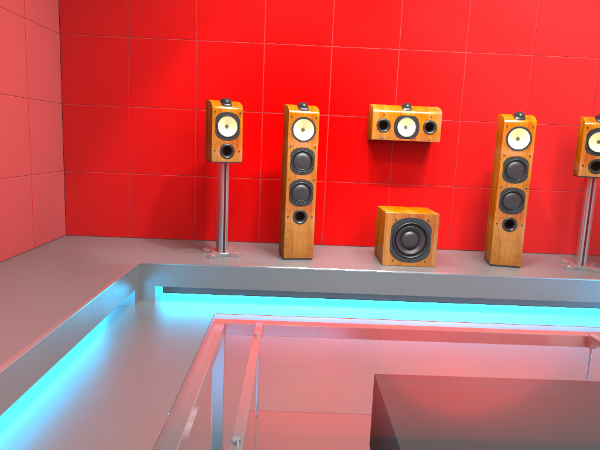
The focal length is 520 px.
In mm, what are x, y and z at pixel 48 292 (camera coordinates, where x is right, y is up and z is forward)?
(-1257, -338, 2596)

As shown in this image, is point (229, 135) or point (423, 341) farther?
point (229, 135)

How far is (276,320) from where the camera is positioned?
1044mm

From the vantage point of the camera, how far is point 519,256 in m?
3.56

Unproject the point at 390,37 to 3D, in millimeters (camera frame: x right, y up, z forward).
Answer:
(669, 1382, 3837)

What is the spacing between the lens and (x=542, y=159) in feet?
13.1

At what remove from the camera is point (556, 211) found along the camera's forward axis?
160 inches

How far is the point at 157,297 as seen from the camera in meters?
3.37

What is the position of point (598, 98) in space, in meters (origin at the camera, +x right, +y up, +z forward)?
(2.25, 0.96, 3.92)

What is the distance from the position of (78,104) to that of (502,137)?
120 inches

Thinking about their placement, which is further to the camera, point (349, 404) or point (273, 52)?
point (273, 52)

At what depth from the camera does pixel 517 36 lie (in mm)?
3846

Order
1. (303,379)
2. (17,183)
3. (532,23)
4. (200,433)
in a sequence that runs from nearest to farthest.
(200,433), (303,379), (17,183), (532,23)

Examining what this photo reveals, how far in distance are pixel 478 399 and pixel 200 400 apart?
40 cm

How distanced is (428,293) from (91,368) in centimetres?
204

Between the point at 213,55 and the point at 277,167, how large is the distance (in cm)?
95

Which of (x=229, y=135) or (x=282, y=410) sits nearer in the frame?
(x=282, y=410)

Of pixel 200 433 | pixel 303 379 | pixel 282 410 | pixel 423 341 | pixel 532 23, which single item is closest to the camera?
pixel 200 433

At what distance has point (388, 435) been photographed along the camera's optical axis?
0.65 meters

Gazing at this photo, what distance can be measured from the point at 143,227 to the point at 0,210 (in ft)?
3.57

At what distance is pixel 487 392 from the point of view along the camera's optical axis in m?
0.78

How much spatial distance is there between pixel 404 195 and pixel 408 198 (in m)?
0.04

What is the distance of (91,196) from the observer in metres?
4.00
